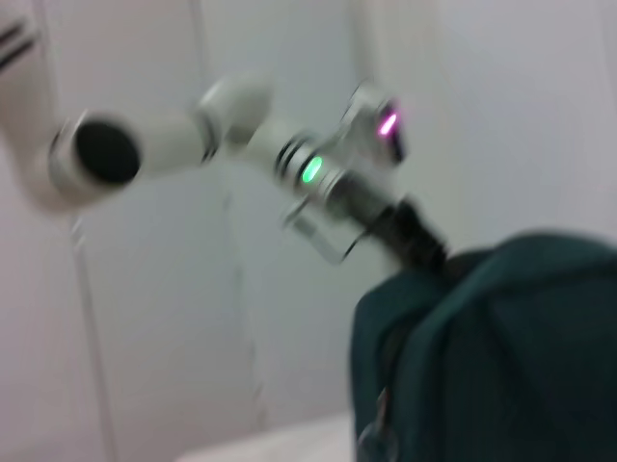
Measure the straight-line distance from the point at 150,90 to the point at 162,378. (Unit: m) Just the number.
0.68

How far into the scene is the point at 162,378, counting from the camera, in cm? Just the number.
138

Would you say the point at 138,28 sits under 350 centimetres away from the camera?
Yep

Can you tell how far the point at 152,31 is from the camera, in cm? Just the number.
141

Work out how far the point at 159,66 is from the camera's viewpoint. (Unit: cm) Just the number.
141

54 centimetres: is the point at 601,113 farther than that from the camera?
Yep

